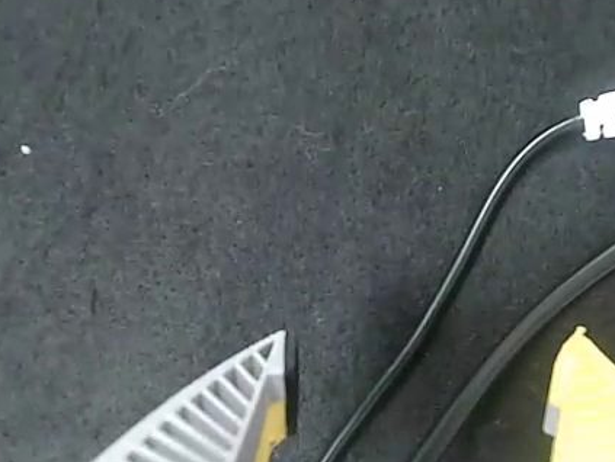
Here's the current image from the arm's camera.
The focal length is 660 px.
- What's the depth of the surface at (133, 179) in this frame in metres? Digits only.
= 0.161
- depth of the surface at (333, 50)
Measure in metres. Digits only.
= 0.157
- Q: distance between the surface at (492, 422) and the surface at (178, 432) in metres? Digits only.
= 0.081
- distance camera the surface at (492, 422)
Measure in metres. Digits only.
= 0.149
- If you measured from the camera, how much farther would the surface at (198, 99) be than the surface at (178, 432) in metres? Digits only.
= 0.062
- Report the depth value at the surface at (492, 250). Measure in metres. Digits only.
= 0.151
